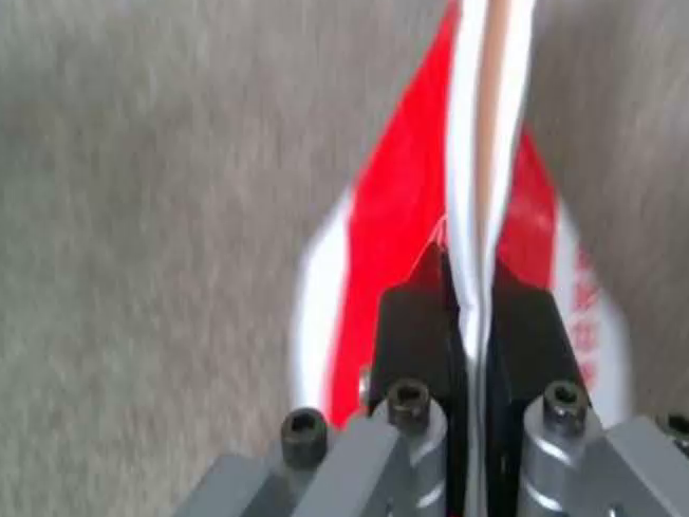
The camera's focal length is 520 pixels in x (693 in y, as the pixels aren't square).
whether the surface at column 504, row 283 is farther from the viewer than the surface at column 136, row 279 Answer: no
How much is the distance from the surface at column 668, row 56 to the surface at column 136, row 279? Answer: 21.0 centimeters
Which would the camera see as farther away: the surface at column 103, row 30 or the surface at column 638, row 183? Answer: the surface at column 103, row 30
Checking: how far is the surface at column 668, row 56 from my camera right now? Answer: 16.2 centimeters
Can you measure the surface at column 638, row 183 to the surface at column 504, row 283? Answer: 7.4 centimeters
